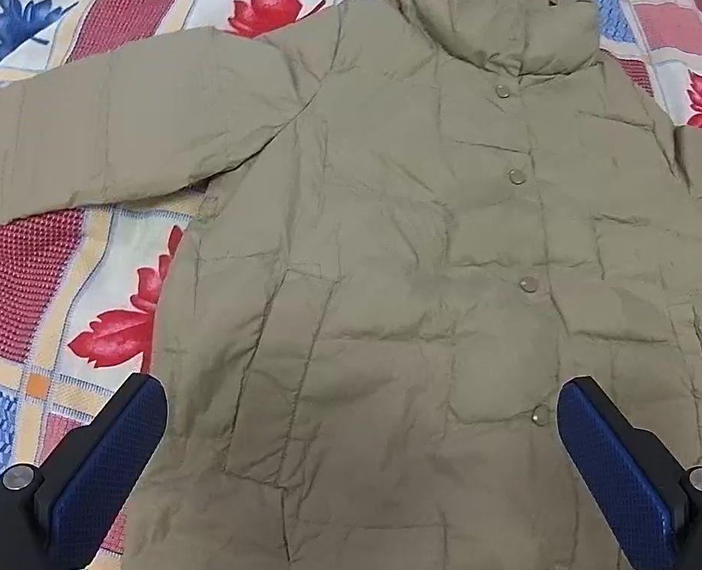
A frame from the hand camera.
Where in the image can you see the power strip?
not in the image
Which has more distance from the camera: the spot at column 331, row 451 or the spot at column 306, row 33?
the spot at column 306, row 33
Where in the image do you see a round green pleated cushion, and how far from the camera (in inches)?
not in frame
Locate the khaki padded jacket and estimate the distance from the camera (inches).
column 430, row 272, 13.5in
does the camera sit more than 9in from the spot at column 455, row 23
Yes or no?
yes
